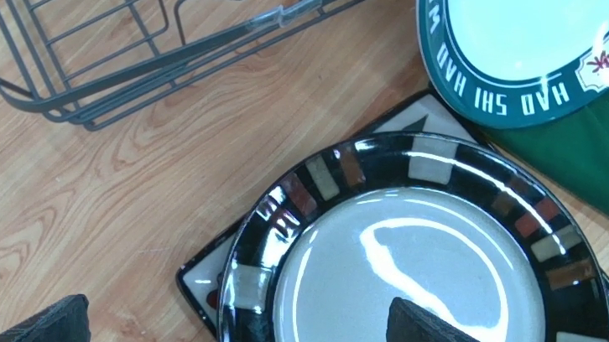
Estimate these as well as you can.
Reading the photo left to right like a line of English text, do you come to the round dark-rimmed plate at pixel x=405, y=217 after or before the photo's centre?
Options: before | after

after

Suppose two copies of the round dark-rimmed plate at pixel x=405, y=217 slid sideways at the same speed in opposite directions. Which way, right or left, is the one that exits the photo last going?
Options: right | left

left

